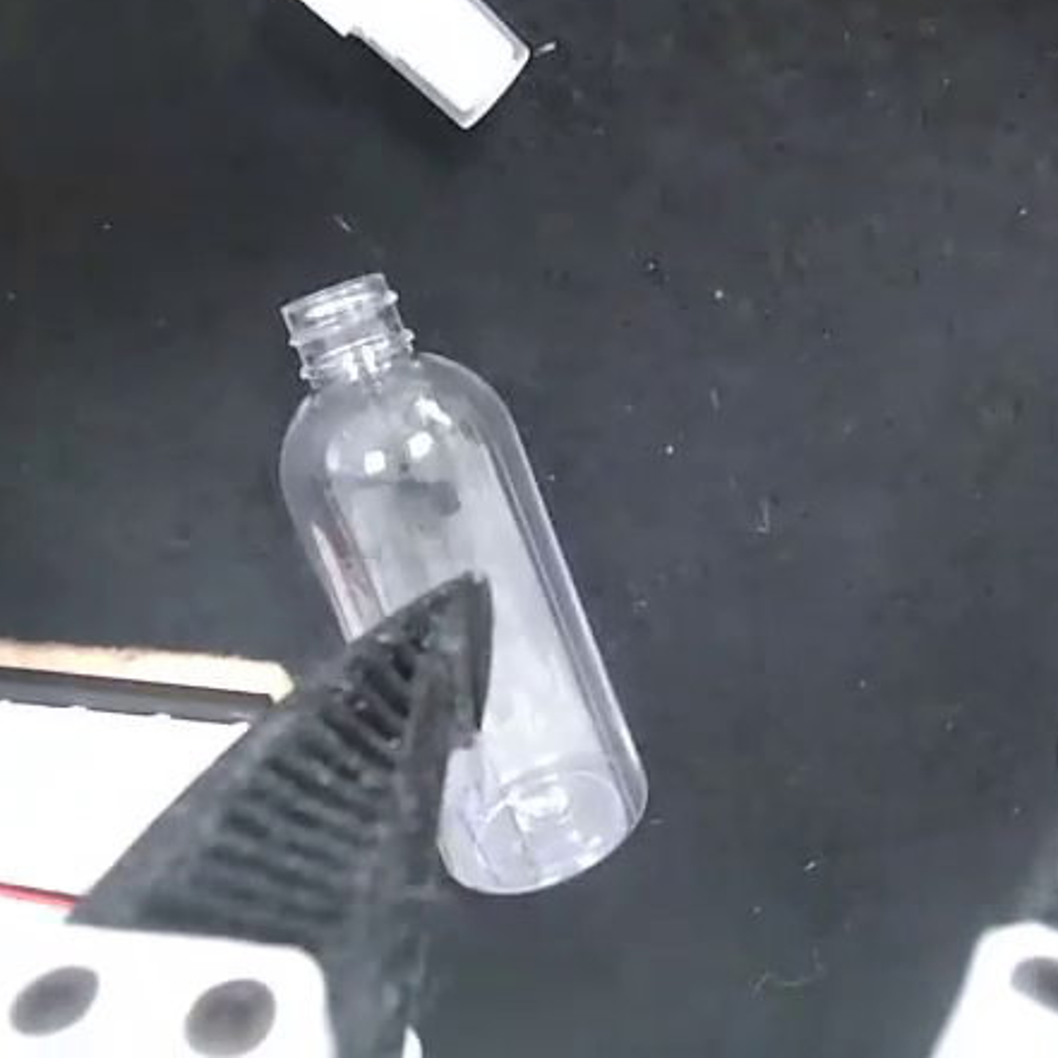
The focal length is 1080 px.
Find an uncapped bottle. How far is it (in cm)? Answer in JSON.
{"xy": [418, 471], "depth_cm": 18.0}
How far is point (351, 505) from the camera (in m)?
0.180
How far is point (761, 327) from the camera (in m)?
0.212
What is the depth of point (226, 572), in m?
0.206
